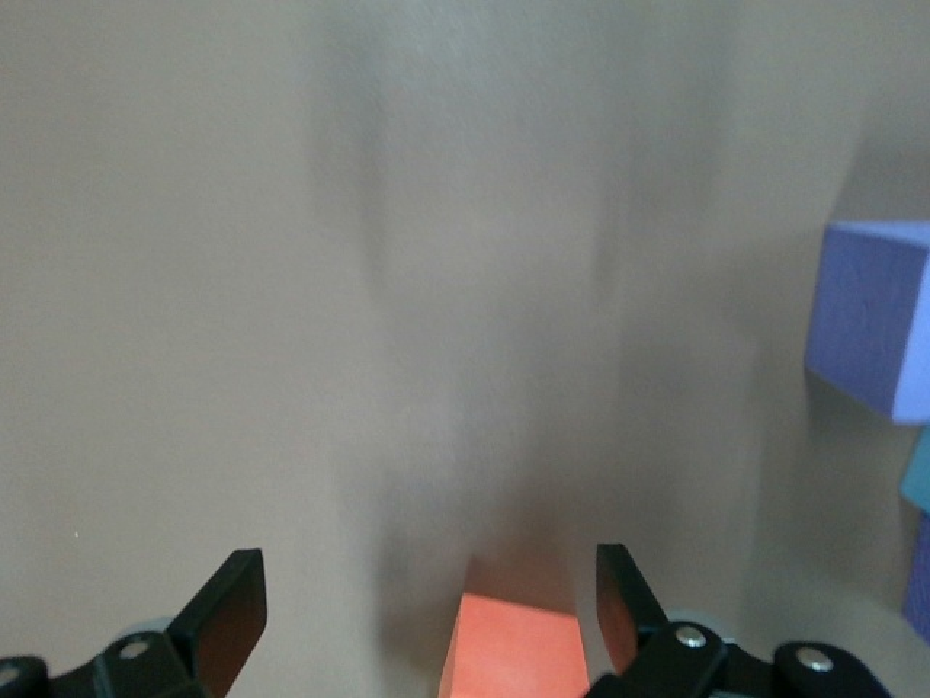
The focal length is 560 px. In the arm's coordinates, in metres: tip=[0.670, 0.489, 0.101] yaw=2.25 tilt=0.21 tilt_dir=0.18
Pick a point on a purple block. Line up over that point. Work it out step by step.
Purple block: at (872, 320)
Going straight down, the gripper lands at: (464, 415)
Gap right in the picture ≈ 0.148 m
Gap up in the picture ≈ 0.057 m
Picture right, in the arm's axes = (cos(yaw), sin(yaw)) = (cos(2.25), sin(2.25)) = (-0.628, 0.778)
Picture up, in the arm's axes = (-sin(yaw), cos(yaw)) = (-0.778, -0.628)
Move = gap right × picture right + gap up × picture up = 0.148 × (-0.628, 0.778) + 0.057 × (-0.778, -0.628) = (-0.137, 0.079) m
Goal = tip + move = (0.670, 0.489) + (-0.137, 0.079) = (0.533, 0.568) m
Length of the move = √((-0.137)² + 0.079²) = 0.158 m
Lined up already (within 0.02 m)? 0.158 ≥ 0.02, so no
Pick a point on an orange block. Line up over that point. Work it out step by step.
Orange block: at (516, 652)
Going straight down, the gripper lands at: (464, 415)
Gap right in the picture ≈ 0.026 m
Gap up in the picture ≈ -0.100 m
Picture right, in the arm's axes = (cos(yaw), sin(yaw)) = (cos(2.25), sin(2.25)) = (-0.628, 0.778)
Picture up, in the arm's axes = (-sin(yaw), cos(yaw)) = (-0.778, -0.628)
Move = gap right × picture right + gap up × picture up = 0.026 × (-0.628, 0.778) + (-0.100) × (-0.778, -0.628) = (0.061, 0.083) m
Goal = tip + move = (0.670, 0.489) + (0.061, 0.083) = (0.731, 0.572) m
Length of the move = √(0.061² + 0.083²) = 0.103 m
Lined up already (within 0.02 m)? 0.103 ≥ 0.02, so no
